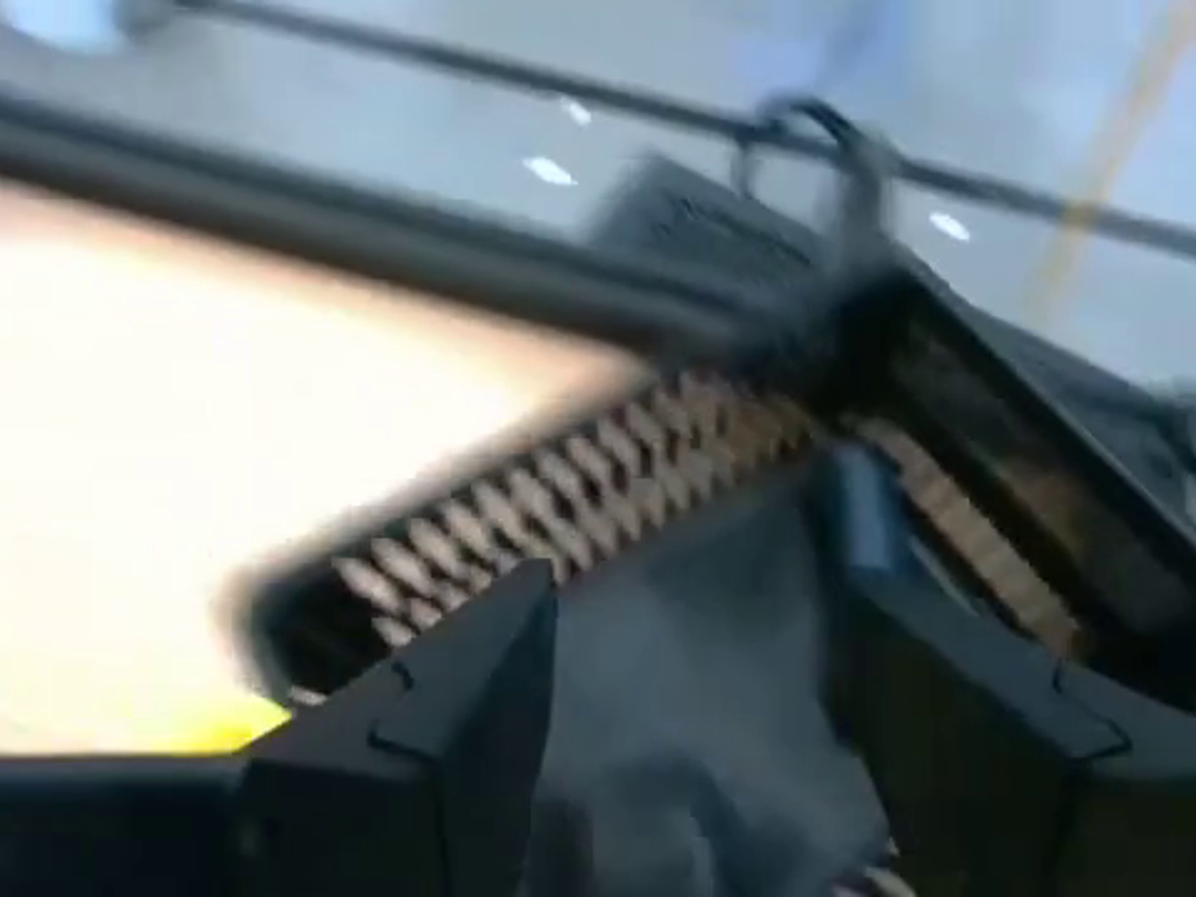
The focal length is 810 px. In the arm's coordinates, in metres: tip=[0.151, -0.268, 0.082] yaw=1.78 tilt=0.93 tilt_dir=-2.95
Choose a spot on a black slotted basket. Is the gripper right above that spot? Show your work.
Black slotted basket: at (1055, 536)
Where the gripper would land: (653, 734)
Offset right in the image ≈ 0.086 m
Offset up in the image ≈ 0.036 m
Image right, in the arm's axes = (cos(yaw), sin(yaw)) = (cos(1.78), sin(1.78)) = (-0.208, 0.978)
Image up, in the arm's axes = (-sin(yaw), cos(yaw)) = (-0.978, -0.208)
Move = offset right * image right + offset up * image up = 0.086 * (-0.208, 0.978) + 0.036 * (-0.978, -0.208) = (-0.053, 0.077) m
Target = tip + move = (0.151, -0.268) + (-0.053, 0.077) = (0.098, -0.191) m
Length of the move = sqrt((-0.053)^2 + 0.077^2) = 0.093 m
Lined up (within 0.02 m)? 0.093 >= 0.02, so no
